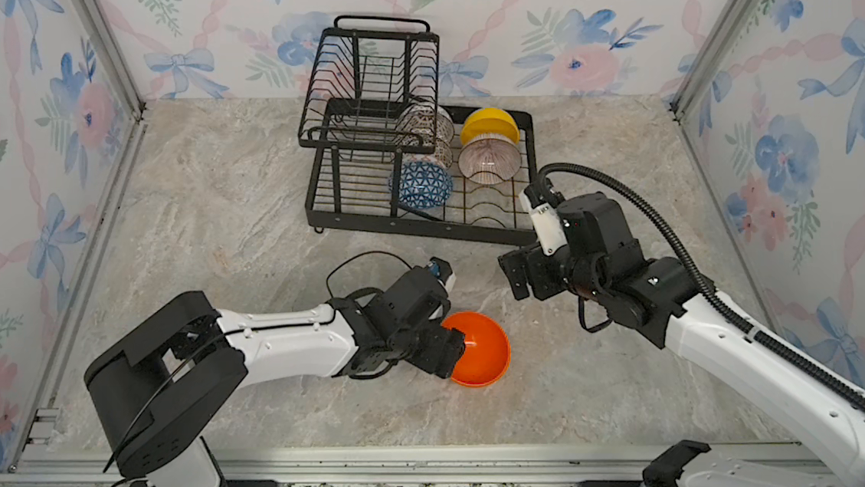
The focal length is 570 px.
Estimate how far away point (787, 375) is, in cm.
47.5
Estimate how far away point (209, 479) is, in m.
0.624
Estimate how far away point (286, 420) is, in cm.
82.9
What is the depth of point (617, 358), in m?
0.890
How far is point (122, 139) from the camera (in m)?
1.227
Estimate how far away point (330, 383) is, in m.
0.863
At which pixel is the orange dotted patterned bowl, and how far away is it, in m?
(434, 146), 0.843 m
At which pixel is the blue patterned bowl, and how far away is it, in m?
(425, 185), 1.057 m
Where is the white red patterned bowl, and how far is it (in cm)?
(432, 130), 84.6 cm
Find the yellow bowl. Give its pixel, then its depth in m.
(486, 120), 1.073 m
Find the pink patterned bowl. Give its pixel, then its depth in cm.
(489, 159), 109.8 cm
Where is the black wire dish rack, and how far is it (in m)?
(387, 157), 0.888 m
